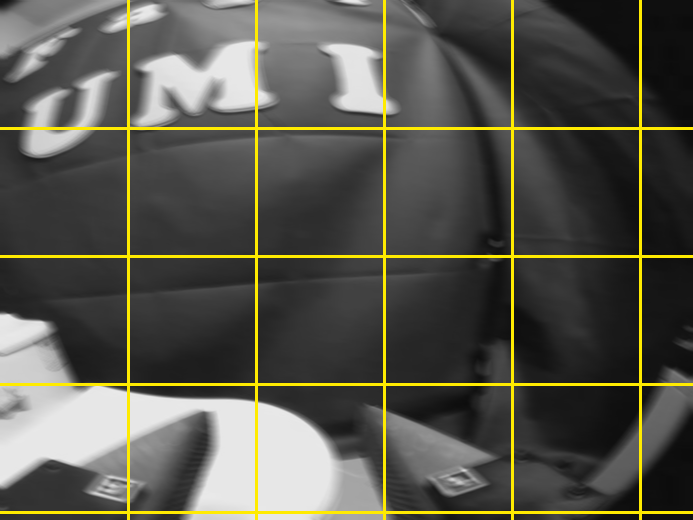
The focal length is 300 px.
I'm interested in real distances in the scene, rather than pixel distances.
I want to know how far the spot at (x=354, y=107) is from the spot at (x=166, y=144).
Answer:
0.477m
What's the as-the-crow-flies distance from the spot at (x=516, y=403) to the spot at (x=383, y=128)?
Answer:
0.959m
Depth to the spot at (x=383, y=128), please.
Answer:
0.697m
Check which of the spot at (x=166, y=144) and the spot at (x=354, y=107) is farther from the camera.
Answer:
The spot at (x=354, y=107)
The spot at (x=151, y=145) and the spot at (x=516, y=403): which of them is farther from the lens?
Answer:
The spot at (x=516, y=403)
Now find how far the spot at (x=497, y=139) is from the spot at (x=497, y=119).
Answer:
0.072m
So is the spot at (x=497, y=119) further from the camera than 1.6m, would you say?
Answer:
No
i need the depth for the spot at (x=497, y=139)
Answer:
0.692m
